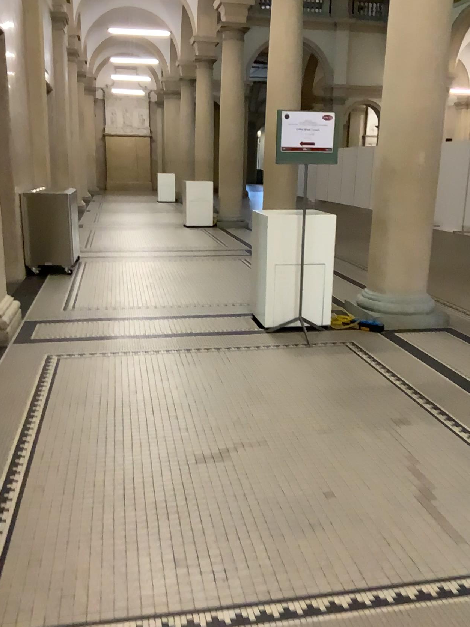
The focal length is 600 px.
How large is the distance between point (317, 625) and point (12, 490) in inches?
56.9

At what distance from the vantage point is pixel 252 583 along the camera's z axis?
6.92ft

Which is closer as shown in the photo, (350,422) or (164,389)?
(350,422)

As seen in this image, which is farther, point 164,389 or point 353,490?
point 164,389

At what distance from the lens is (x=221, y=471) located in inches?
112

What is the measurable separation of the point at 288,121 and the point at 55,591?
3.73 meters

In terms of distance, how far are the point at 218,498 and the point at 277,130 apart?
309 cm

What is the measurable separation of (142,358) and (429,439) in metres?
2.15

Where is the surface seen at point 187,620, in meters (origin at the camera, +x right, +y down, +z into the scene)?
(-0.15, 0.98, 1.93)

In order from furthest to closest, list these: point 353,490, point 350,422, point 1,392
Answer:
point 1,392 > point 350,422 > point 353,490

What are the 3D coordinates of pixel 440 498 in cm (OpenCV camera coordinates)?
(90, 81, 265)

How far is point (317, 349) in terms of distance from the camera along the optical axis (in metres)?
4.75

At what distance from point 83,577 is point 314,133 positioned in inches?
144

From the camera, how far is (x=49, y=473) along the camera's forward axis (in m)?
2.79

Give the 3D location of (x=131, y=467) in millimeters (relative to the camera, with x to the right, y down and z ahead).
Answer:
(-492, 732, 2855)

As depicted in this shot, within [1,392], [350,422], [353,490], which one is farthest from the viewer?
[1,392]

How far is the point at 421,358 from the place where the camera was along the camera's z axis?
456 cm

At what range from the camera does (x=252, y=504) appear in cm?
259

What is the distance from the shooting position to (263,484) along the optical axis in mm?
2745

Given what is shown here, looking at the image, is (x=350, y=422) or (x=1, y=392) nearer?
(x=350, y=422)

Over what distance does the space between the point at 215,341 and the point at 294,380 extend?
40.8 inches

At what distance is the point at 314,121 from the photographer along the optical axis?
185 inches

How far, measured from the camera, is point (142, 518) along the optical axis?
2.46 meters
